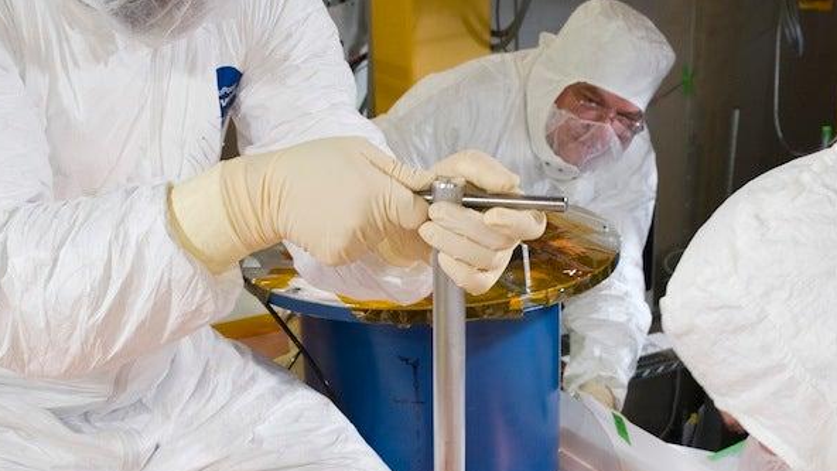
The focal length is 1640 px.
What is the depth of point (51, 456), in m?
1.738
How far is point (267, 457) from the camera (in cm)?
189.2
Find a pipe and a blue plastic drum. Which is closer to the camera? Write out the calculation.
Pipe: at (448, 425), depth ≈ 136.4 cm
Blue plastic drum: at (403, 396), depth ≈ 196.7 cm
Comparison: 136.4 < 196.7
Closer to the camera: pipe
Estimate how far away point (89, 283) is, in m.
1.440
